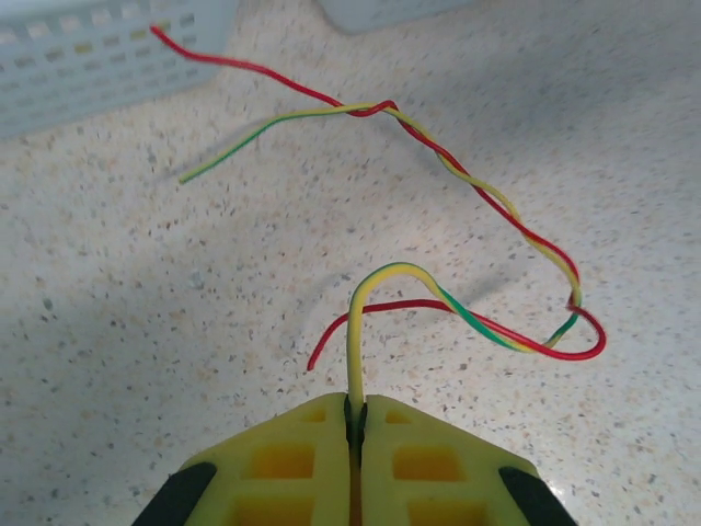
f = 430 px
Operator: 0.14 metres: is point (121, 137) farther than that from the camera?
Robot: yes
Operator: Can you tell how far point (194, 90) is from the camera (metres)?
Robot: 0.238
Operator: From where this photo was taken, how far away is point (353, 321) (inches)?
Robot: 3.8
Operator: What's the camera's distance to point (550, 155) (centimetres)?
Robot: 27.0
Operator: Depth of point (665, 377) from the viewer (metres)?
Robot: 0.232
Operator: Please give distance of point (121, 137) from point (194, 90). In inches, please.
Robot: 1.9
